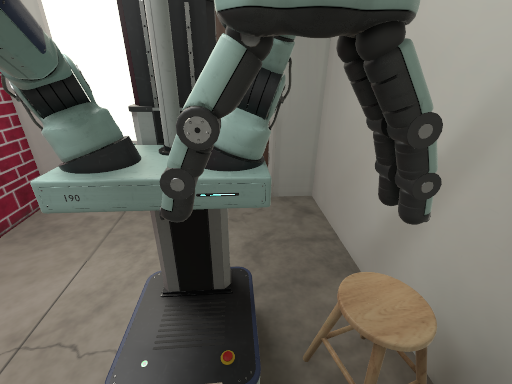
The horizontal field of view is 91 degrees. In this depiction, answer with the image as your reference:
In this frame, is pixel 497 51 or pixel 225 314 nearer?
pixel 497 51

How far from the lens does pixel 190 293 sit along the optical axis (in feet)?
3.530

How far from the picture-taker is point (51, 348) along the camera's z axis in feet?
3.681

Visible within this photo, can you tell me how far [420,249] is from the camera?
3.512ft

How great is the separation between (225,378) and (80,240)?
160.0cm

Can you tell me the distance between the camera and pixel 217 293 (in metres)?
1.081

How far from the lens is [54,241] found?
182.2 cm

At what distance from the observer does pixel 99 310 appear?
1.303 m

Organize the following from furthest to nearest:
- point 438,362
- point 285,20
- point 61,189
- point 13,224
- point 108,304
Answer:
point 13,224
point 108,304
point 438,362
point 61,189
point 285,20

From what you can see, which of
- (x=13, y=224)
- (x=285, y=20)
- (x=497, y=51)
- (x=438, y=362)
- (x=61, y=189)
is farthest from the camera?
(x=13, y=224)

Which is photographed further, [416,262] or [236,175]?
[416,262]

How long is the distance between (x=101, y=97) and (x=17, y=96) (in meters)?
1.744

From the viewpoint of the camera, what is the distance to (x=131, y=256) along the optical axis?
5.535 ft

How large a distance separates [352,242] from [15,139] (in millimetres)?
2684

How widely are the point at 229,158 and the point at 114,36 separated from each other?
192.3 cm

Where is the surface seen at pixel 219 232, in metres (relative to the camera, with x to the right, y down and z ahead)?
(-0.139, 0.155, 0.963)

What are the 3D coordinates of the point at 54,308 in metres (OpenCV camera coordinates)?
(-1.047, 0.605, 1.310)

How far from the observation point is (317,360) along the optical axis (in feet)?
3.582

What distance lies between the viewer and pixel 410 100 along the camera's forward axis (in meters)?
0.147

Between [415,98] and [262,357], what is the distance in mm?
1231

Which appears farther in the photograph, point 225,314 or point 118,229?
point 118,229

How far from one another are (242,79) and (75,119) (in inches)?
22.17

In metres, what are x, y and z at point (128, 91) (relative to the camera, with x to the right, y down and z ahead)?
(-1.016, -0.801, 2.011)
